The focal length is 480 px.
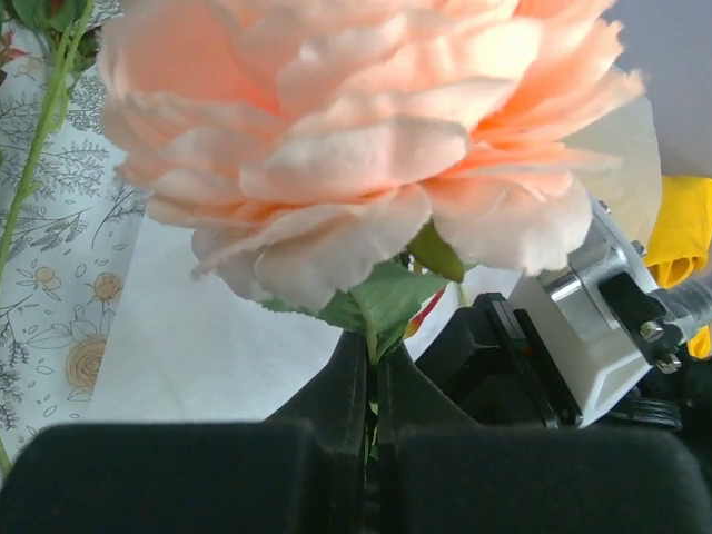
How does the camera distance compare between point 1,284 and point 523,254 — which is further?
point 1,284

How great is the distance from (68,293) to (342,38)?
334mm

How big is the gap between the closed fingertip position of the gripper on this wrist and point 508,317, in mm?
59

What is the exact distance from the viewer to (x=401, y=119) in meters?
0.085

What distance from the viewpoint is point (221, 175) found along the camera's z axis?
0.302 feet

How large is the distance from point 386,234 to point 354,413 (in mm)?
31

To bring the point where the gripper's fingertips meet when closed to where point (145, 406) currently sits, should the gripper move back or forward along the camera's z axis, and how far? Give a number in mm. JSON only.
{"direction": "forward", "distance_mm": 209}

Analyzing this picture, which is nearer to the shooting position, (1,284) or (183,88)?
(183,88)

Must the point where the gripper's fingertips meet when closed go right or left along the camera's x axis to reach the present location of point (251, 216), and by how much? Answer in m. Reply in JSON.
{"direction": "left", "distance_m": 0.026}

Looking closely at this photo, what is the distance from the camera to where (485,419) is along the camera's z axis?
0.526ft

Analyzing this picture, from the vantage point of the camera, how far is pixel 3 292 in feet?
1.067

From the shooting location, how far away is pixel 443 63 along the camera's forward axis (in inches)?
3.39

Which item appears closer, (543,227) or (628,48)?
(543,227)

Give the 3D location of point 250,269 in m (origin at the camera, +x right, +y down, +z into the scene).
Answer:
(-0.020, 0.001, 0.094)

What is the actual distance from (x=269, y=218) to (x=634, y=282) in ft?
0.309

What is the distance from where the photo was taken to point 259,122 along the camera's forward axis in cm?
8.9

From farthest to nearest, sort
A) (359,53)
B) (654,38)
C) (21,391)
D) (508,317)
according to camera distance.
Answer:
1. (654,38)
2. (21,391)
3. (508,317)
4. (359,53)

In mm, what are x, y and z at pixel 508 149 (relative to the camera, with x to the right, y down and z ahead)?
(31, -24, 95)

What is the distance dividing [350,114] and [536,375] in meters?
0.118

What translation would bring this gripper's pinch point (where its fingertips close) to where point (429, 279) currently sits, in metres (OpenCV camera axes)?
(0.011, -0.017, -0.035)

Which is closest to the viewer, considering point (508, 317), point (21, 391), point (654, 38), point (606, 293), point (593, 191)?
point (606, 293)

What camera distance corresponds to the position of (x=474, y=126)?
9.2 cm

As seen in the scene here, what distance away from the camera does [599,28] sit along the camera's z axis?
0.095 meters

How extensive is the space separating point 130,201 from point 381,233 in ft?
1.119

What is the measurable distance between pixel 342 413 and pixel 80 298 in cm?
32.9

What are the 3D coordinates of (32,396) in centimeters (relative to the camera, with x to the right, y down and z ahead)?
(-21.3, 8.6, 32.5)

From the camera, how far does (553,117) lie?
9.5cm
